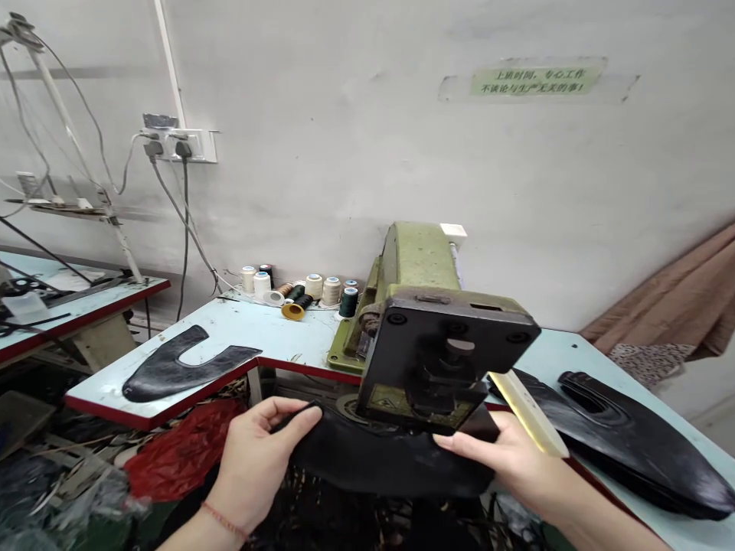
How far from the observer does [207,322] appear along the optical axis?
0.557 meters

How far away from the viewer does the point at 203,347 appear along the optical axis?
47.4 cm

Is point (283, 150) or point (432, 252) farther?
point (283, 150)

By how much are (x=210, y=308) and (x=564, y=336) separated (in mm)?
984

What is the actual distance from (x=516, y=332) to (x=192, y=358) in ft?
1.826

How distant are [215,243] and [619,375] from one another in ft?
3.657

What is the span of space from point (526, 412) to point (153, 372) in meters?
0.558

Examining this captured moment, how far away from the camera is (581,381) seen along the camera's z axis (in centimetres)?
51.7

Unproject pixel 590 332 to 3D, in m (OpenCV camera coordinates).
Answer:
(0.593, 0.206, 0.769)

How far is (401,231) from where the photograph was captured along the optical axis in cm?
31.7

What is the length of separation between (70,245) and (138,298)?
0.570 metres

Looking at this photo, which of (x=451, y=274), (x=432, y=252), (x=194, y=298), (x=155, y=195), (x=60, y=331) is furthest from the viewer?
(x=194, y=298)

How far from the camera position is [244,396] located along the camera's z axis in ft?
3.141

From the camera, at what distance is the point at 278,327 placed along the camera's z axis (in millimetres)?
582

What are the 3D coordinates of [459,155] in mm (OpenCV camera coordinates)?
(179, -320, 514)

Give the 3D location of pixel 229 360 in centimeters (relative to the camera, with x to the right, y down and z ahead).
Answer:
(-28.1, 23.2, 45.1)

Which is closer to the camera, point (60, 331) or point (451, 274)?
point (451, 274)

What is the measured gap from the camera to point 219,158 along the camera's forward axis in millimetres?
550

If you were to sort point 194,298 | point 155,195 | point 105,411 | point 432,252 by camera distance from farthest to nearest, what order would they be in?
point 194,298 → point 155,195 → point 105,411 → point 432,252

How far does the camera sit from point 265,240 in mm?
683

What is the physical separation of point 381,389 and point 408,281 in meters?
0.113

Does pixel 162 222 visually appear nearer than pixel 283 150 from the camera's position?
No

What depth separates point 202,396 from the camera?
1.273 feet
